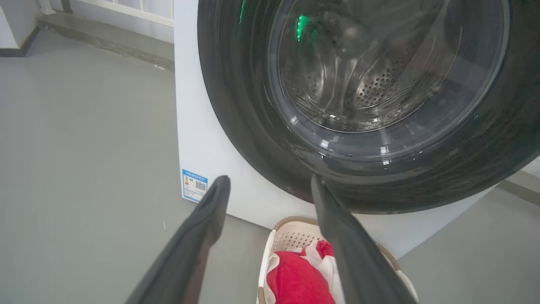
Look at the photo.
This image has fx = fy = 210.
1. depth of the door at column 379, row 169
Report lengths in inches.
Roughly 14.6 in.
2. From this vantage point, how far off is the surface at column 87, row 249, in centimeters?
I'd estimate 45.4 cm.
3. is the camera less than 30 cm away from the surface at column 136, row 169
Nope.
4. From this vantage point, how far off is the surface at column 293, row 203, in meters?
The depth is 0.500 m.
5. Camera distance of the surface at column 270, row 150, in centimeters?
It's 39.8 cm away.
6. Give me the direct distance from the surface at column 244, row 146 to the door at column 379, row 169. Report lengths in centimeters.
About 25.4 cm.
